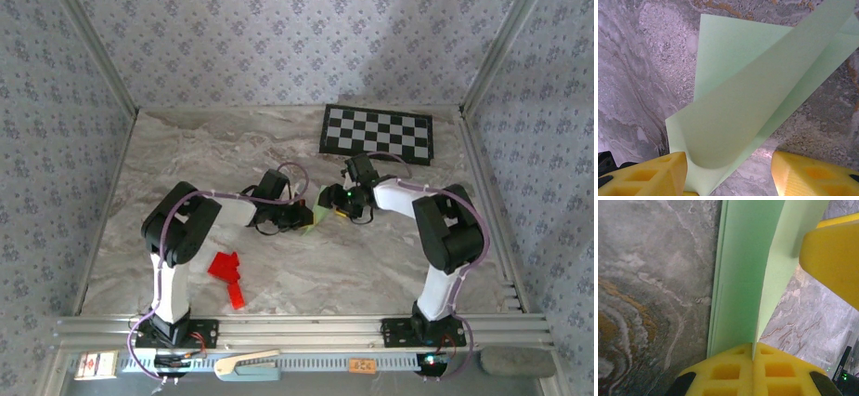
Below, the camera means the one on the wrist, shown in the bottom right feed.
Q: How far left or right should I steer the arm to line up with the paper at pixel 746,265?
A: 2 millimetres left
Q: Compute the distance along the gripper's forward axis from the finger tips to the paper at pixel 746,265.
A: 7 millimetres
